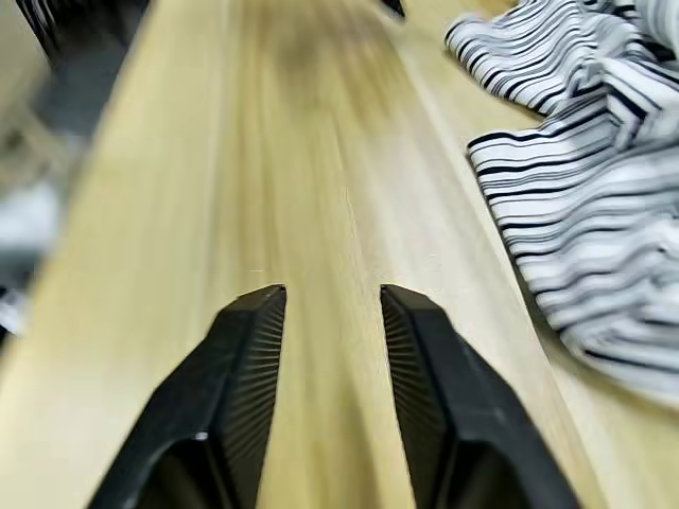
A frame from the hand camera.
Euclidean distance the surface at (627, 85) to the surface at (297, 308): 18.1 centimeters.
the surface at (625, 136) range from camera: 14.4 centimeters.
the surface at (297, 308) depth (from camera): 15.0 centimeters.
